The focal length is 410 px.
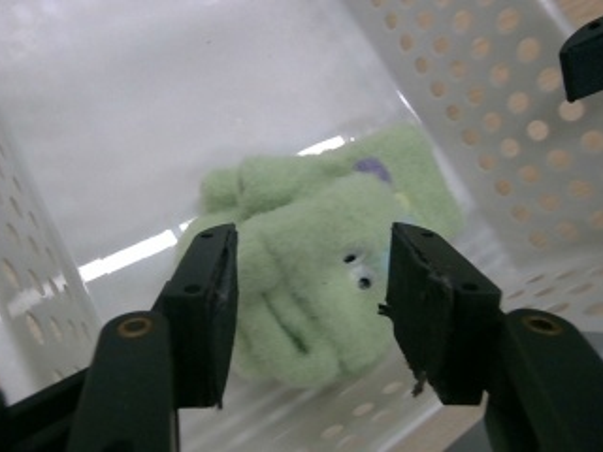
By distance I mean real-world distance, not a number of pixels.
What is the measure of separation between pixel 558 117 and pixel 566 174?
0.082ft

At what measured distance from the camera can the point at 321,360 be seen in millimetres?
138

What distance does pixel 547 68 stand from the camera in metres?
0.17

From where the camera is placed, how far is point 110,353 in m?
0.06

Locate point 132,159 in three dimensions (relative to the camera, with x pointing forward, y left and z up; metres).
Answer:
(0.181, 0.076, 0.030)

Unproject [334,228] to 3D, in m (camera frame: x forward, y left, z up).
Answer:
(0.132, -0.010, -0.001)

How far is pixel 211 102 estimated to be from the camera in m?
0.20

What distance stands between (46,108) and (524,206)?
0.753ft

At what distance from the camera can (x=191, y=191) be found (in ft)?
0.61

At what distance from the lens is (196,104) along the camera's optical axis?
0.645 ft

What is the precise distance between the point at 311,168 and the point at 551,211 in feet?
0.40

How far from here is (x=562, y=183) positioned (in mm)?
185

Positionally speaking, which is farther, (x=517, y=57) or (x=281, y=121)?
(x=281, y=121)

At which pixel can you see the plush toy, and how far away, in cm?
[326,257], 13.3 cm

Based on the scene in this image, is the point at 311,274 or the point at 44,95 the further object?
the point at 44,95

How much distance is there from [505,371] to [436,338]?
1.2 cm

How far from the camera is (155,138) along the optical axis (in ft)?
0.61

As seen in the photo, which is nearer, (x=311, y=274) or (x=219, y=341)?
(x=219, y=341)
